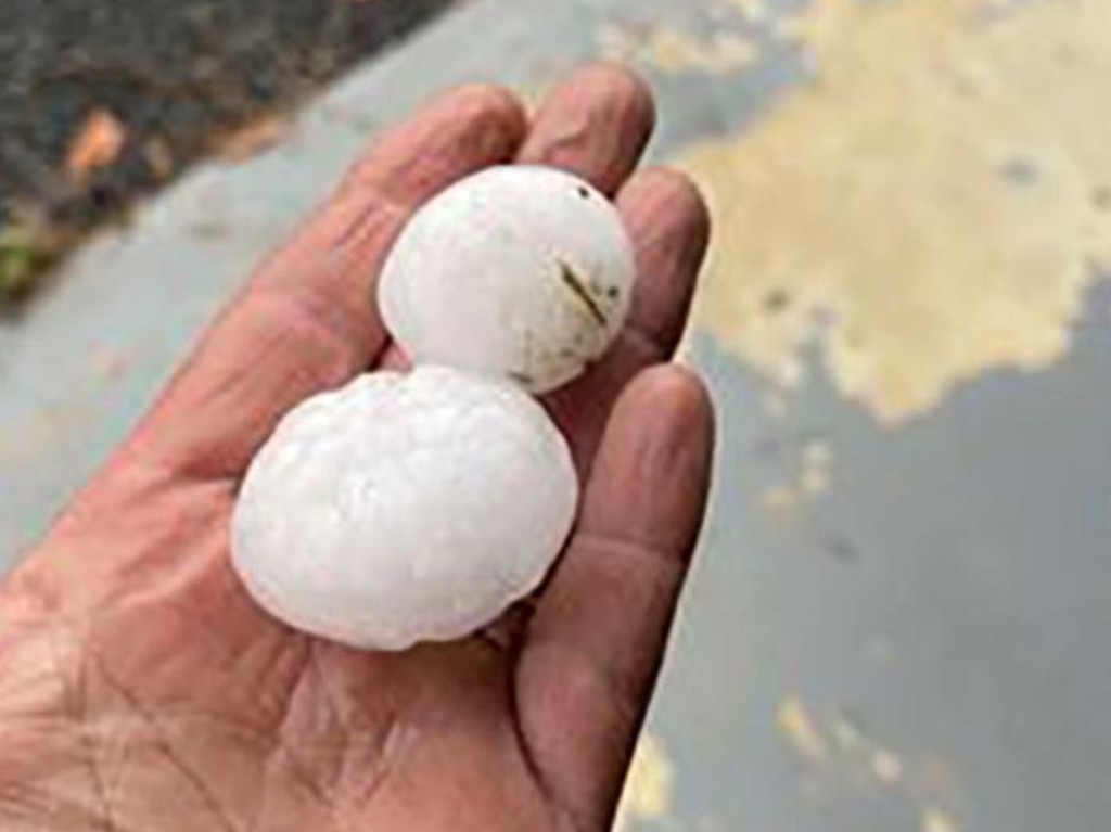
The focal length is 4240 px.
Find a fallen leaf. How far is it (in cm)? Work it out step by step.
Location: (96, 144)
Edge pixels: (71, 177), (117, 118)
Apparent span = √((117 − 71)² + (177 − 118)²) = 75 px
Actual span ≈ 3.3 cm
Distance from the camera = focal length × actual span ÷ apparent span = 4240 × 3.3 ÷ 75 = 186.6 cm
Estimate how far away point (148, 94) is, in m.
1.882
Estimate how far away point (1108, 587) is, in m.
1.615
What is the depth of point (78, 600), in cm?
133.4
